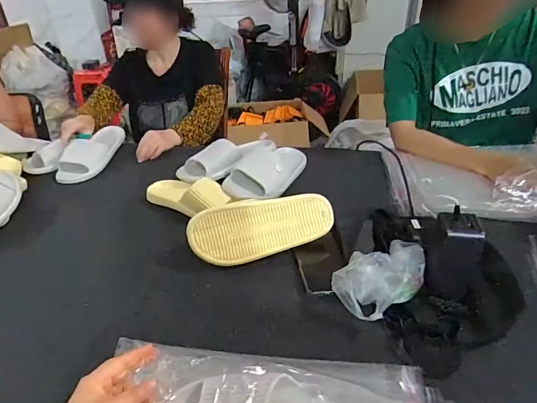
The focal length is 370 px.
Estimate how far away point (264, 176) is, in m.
0.789
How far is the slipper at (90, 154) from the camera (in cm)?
100.2
